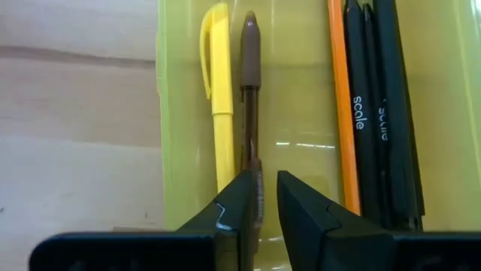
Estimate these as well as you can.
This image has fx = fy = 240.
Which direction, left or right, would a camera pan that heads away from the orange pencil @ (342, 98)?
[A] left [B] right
A
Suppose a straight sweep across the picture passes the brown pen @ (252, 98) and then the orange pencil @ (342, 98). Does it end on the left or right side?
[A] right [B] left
A
